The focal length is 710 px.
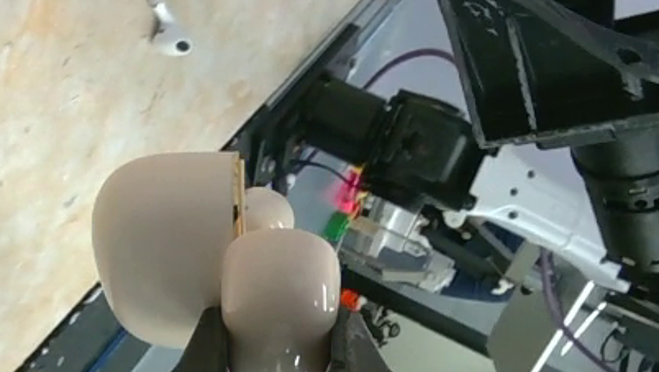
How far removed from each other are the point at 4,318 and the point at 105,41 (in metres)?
0.127

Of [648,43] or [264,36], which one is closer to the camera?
[648,43]

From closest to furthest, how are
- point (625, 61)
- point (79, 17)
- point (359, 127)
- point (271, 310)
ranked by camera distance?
1. point (271, 310)
2. point (79, 17)
3. point (625, 61)
4. point (359, 127)

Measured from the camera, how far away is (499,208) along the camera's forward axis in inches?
22.42

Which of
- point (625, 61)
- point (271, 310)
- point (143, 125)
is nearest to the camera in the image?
point (271, 310)

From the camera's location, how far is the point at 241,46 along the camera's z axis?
430 millimetres

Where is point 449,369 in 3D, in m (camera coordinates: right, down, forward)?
(0.930, 1.436, 5.504)

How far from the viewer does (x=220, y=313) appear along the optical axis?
139 millimetres

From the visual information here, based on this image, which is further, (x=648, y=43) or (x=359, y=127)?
(x=359, y=127)

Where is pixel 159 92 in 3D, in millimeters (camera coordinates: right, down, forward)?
(-84, -46, 350)

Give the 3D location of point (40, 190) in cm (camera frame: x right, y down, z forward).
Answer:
(-11.8, 0.2, 28.1)

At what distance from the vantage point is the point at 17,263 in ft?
0.940

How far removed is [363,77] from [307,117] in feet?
0.765

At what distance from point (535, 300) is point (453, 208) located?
0.754 m

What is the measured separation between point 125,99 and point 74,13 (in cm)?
6.8

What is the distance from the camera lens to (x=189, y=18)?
34.5 centimetres

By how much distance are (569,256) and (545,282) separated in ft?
2.017

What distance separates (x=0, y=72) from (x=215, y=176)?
133 mm

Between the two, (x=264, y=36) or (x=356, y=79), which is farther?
(x=356, y=79)

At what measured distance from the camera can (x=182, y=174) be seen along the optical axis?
132 millimetres

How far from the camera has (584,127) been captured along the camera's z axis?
292 mm

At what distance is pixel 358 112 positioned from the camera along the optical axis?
585mm

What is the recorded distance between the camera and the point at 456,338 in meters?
5.411
